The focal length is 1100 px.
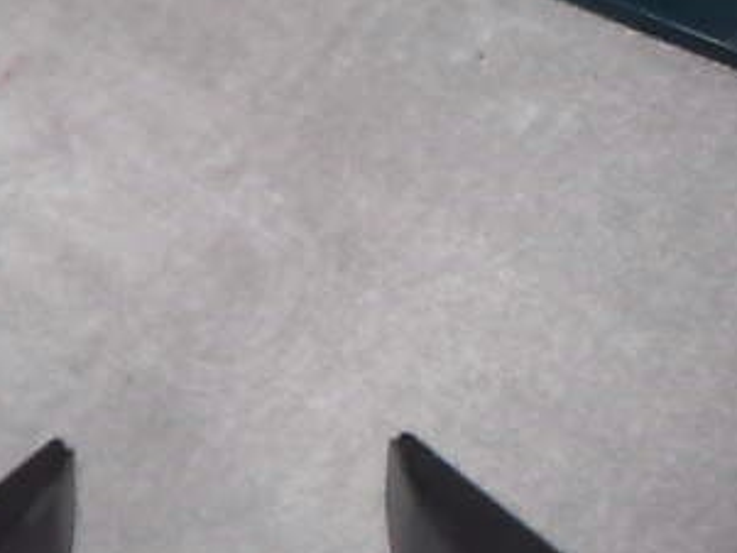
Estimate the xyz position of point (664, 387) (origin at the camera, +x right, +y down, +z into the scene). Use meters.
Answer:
(0.075, 0.028, 0.297)

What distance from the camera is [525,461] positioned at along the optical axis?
296mm

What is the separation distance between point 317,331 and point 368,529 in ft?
0.18

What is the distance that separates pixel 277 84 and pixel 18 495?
25.9 cm

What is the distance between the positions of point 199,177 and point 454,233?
0.268 feet

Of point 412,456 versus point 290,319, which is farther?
point 290,319

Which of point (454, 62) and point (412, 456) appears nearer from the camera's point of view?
point (412, 456)

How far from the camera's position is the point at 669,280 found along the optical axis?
30.7 centimetres

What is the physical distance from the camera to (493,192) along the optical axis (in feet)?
1.06

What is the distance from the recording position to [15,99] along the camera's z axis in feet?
1.20

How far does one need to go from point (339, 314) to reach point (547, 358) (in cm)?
5.8

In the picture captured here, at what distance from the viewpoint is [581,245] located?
314 millimetres

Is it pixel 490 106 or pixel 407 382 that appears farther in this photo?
pixel 490 106

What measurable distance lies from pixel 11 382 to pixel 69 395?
0.068ft

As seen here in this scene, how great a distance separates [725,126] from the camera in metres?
0.32

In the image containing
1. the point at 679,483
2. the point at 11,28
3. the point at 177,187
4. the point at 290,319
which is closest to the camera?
the point at 679,483

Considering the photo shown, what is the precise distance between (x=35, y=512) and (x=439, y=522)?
37 millimetres

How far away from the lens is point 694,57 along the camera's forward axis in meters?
0.33

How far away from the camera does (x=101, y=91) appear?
1.181 ft

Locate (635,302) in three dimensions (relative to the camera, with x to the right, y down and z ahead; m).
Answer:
(0.070, 0.006, 0.306)

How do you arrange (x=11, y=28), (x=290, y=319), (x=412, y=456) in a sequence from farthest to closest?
(x=11, y=28) → (x=290, y=319) → (x=412, y=456)

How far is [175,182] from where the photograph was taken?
0.34m

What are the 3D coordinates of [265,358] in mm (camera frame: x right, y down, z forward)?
(-29, 24, 317)
